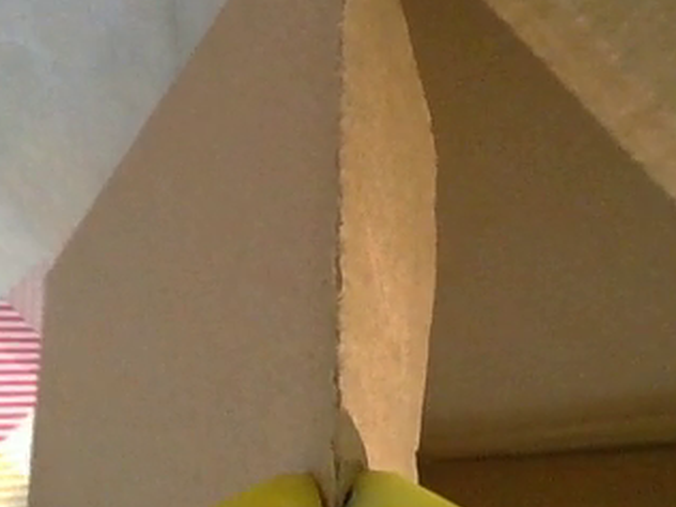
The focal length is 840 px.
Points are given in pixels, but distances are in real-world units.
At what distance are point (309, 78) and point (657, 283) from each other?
0.377 feet

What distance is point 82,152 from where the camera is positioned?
0.36 m

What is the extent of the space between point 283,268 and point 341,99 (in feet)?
0.08

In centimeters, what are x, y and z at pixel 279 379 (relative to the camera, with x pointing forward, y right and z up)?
(11.3, -0.8, -1.7)

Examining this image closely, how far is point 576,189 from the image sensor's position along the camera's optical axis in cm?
19.3

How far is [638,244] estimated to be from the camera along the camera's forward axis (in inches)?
7.59

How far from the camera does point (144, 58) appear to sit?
276mm

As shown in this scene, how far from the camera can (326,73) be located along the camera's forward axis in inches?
4.44

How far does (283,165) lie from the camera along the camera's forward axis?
0.12 meters

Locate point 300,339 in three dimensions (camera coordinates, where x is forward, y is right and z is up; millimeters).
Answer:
(108, -5, -11)

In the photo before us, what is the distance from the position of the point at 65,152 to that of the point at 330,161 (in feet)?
0.96

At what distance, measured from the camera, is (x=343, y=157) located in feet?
0.35

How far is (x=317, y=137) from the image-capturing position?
113mm

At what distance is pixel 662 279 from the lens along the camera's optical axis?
0.642 ft

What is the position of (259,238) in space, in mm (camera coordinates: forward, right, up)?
(129, -12, 2)
